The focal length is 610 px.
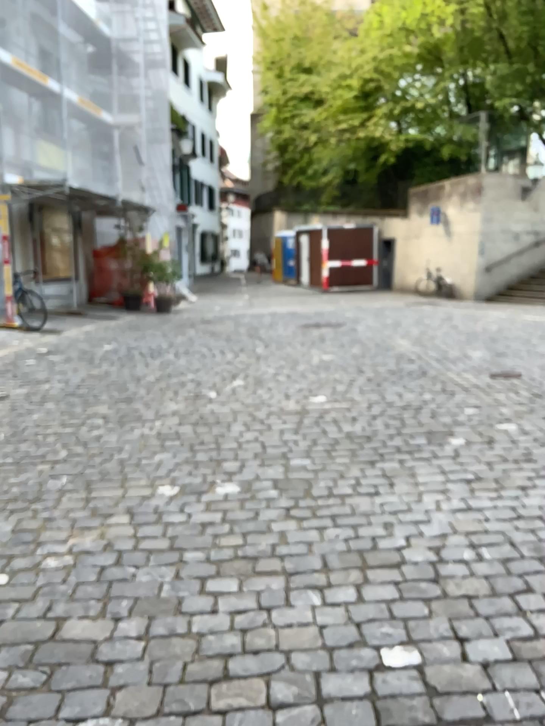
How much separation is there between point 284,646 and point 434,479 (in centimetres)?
165

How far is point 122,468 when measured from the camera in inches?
152

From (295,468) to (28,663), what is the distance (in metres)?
1.96

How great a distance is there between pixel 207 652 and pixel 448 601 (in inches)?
36.2

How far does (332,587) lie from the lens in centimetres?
244

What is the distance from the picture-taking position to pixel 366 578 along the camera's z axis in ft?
8.15

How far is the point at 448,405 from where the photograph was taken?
4.85 m

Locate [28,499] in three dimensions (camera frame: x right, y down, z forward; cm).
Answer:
(-139, 78, 345)

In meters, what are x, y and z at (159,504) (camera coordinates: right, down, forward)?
(-0.62, 0.77, 3.28)

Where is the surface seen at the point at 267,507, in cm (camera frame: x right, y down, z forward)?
(-4, 77, 320)

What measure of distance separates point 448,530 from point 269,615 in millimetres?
1028

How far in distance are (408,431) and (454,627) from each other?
2230 mm

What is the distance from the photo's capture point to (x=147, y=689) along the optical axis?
192 cm

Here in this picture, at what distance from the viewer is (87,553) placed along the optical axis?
9.20 ft

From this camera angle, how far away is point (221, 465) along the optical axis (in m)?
3.84

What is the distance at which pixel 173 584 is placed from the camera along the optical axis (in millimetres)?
2510

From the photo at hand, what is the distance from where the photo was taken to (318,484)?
11.4 feet
